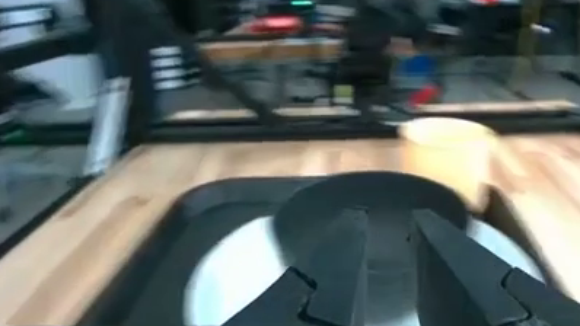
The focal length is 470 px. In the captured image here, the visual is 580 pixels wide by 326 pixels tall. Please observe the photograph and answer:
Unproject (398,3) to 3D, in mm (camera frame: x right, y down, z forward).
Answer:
(124, -182, 527)

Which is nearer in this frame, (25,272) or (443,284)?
(443,284)

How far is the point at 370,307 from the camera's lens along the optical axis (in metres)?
0.296

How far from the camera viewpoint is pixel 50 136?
82.7 cm

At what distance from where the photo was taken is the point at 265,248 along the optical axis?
441 mm

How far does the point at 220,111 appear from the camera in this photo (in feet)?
2.873

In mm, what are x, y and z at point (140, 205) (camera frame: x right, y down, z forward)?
(-171, 50, 584)

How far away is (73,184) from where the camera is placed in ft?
2.169

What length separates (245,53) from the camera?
1.792 m

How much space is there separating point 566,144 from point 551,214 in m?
0.229

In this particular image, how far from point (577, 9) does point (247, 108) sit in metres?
4.271

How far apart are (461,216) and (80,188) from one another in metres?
0.497

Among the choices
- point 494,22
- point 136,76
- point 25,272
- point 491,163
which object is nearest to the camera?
point 25,272

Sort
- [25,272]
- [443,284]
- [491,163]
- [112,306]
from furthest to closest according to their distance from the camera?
[491,163] → [25,272] → [112,306] → [443,284]

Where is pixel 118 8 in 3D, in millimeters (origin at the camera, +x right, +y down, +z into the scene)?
(-243, -224, 718)

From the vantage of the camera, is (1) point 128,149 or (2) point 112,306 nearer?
(2) point 112,306

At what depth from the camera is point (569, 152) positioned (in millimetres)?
628

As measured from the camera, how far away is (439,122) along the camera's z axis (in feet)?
1.642

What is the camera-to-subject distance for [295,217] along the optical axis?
1.254ft

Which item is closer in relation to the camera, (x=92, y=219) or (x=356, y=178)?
(x=356, y=178)

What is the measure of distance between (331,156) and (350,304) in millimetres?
626

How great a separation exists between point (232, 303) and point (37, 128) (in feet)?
2.055

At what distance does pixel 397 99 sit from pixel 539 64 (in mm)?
4096
